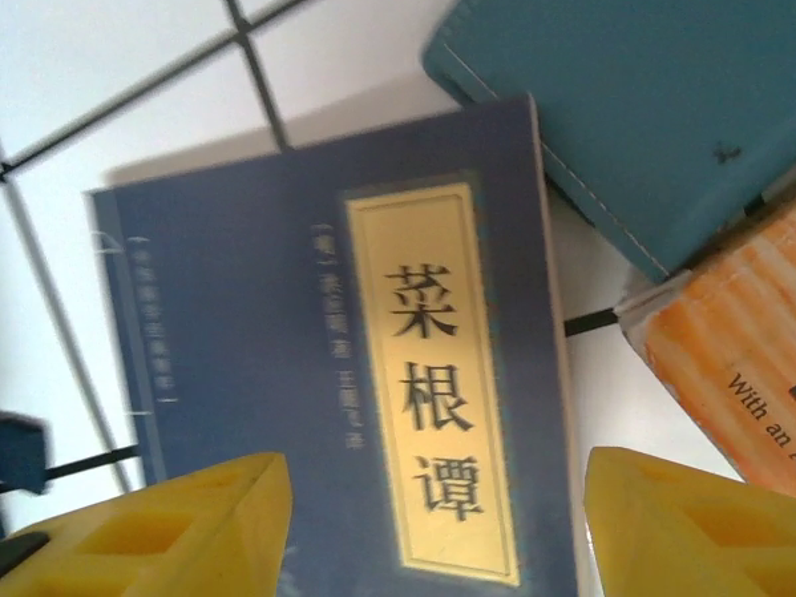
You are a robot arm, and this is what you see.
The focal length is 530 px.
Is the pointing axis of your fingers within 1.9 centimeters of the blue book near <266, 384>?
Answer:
No.
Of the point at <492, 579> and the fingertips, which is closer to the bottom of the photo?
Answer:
The point at <492, 579>.
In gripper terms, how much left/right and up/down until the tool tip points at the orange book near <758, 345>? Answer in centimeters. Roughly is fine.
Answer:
right: 6 and up: 2
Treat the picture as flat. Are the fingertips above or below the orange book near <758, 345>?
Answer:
Below.
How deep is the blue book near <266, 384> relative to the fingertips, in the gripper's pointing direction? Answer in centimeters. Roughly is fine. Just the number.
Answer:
4
